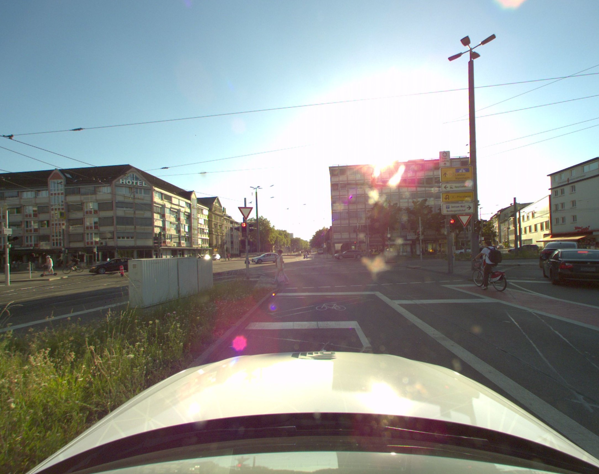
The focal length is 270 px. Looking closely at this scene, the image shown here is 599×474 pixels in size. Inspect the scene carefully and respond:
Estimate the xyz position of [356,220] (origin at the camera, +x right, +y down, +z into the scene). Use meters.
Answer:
(12.48, -3.40, 57.55)

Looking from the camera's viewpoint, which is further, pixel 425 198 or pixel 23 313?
pixel 425 198

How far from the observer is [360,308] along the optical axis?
677 cm

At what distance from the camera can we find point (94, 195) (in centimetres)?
5478

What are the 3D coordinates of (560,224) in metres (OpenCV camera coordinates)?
(53.27, -2.42, 52.39)

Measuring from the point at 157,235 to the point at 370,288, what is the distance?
62.2 m

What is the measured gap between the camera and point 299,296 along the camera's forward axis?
28.8ft

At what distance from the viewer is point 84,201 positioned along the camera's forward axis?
54873mm

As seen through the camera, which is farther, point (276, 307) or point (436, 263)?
point (436, 263)

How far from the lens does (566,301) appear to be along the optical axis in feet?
22.9

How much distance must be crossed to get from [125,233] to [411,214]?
58.5m

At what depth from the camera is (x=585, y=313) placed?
575 cm

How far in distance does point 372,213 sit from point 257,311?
1973 inches

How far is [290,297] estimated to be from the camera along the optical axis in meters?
8.74

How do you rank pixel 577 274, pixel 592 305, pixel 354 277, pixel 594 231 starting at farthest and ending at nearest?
pixel 594 231, pixel 354 277, pixel 577 274, pixel 592 305

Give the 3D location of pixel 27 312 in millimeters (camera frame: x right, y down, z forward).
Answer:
(-7639, 2110, 7767)

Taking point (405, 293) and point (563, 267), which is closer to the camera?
point (405, 293)

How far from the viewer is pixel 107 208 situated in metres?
54.5

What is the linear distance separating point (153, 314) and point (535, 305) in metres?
9.01

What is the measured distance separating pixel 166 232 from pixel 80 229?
596 inches

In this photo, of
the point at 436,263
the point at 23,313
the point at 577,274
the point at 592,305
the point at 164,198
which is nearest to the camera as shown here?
the point at 592,305

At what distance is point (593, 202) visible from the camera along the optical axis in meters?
45.4

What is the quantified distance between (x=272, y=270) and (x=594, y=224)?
195 ft
